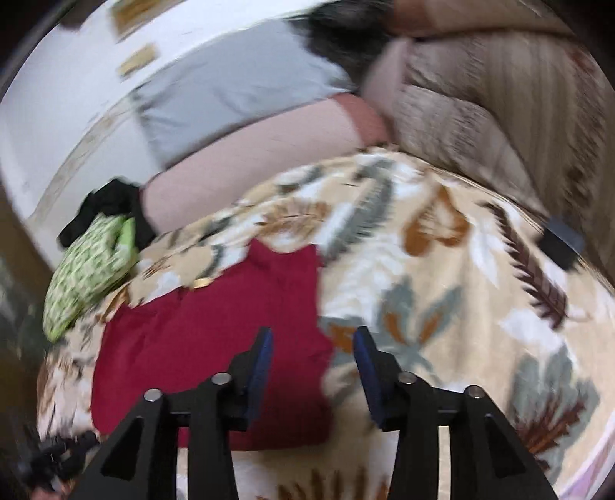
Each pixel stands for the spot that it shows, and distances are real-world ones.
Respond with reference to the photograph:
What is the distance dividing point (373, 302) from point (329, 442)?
0.500 feet

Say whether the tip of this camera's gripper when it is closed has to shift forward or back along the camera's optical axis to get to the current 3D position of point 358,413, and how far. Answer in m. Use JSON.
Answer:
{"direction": "forward", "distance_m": 0.045}

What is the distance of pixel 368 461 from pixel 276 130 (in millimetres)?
674

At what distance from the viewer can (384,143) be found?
1.778ft

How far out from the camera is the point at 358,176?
17.69 inches

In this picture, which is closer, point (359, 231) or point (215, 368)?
point (215, 368)

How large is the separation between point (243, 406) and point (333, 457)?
0.140 metres

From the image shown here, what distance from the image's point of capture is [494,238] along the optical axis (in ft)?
0.777

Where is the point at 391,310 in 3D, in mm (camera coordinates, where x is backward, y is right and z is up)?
(-238, 86, -40)

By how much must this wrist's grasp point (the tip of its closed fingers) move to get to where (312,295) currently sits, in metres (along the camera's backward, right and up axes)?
(-0.144, 0.003, 0.009)

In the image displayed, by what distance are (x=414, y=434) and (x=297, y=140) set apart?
0.619 meters

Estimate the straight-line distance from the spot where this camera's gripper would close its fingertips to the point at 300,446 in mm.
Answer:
116

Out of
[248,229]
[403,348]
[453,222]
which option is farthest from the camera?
[248,229]

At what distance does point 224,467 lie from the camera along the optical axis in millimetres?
40

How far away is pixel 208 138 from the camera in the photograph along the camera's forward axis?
580 millimetres

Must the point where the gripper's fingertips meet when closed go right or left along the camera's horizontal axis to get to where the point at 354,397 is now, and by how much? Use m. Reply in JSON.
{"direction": "right", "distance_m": 0.038}

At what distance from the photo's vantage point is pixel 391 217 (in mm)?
349

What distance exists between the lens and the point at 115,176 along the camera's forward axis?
639mm

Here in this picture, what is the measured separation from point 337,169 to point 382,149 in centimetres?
14.4

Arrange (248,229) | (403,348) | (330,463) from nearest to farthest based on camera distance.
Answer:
(330,463)
(403,348)
(248,229)

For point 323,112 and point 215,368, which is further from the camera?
point 323,112

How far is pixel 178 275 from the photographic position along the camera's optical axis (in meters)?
0.442

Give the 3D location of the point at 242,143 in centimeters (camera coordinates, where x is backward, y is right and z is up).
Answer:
(-54.9, -17.7, 34.0)

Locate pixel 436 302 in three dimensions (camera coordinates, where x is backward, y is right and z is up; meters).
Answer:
(-0.220, 0.131, -0.031)

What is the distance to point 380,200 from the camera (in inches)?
14.64

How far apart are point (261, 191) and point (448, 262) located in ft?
1.453

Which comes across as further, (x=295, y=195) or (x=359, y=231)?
(x=295, y=195)
